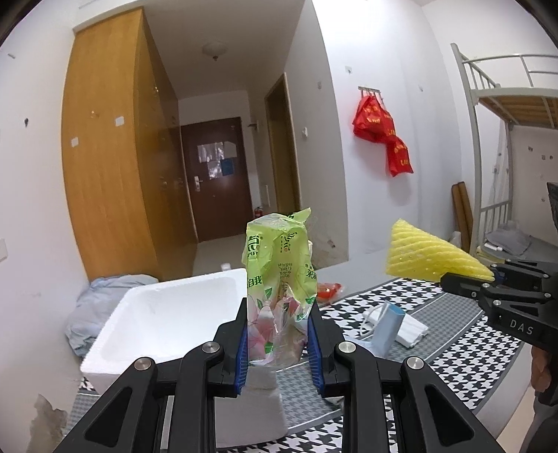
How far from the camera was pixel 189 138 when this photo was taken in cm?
345.3

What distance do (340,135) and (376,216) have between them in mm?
637

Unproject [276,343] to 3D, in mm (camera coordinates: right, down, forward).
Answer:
(-1, 53, 95)

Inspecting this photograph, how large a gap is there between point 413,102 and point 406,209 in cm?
94.2

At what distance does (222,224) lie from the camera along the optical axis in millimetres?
3902

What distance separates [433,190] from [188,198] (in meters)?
3.507

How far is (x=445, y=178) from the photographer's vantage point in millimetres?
1758

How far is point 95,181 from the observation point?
3.509ft

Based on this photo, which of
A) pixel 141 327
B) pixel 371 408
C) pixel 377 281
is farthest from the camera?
pixel 377 281

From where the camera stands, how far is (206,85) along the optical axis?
299.9cm

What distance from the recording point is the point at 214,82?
294.7 centimetres

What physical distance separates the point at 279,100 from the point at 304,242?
2.767 meters

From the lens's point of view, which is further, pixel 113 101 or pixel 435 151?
pixel 435 151

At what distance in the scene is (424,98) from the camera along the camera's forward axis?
5.011ft

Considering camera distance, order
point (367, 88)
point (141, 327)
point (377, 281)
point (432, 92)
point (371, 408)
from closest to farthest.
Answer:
1. point (371, 408)
2. point (141, 327)
3. point (377, 281)
4. point (367, 88)
5. point (432, 92)

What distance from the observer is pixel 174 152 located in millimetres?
2683

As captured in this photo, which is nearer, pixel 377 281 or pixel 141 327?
pixel 141 327

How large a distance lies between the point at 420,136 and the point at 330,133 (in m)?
0.859

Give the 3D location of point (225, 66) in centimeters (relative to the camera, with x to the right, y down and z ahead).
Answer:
(-71.2, -216.9, 246.7)

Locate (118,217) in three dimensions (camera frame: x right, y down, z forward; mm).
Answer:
(-999, -77, 1168)

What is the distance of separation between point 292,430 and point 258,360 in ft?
0.703

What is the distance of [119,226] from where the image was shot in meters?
1.180

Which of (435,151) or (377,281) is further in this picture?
(435,151)
